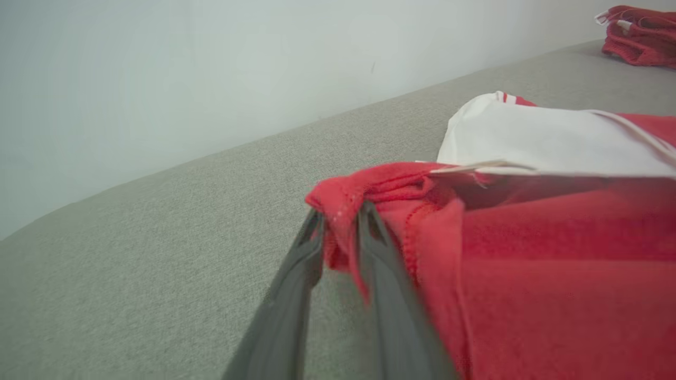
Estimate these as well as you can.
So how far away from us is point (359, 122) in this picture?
30.1 cm
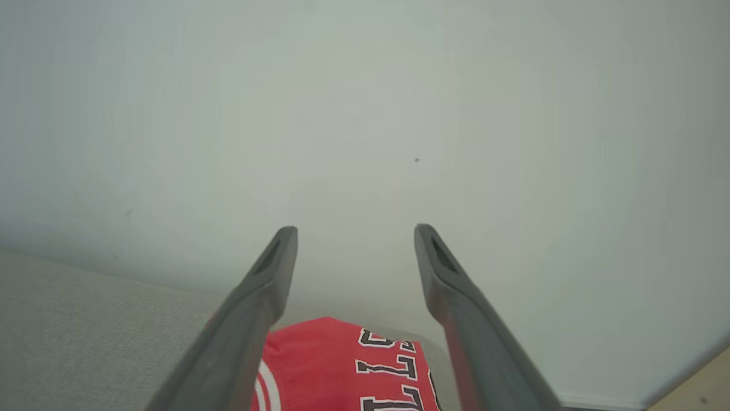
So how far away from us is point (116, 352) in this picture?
25.7 cm
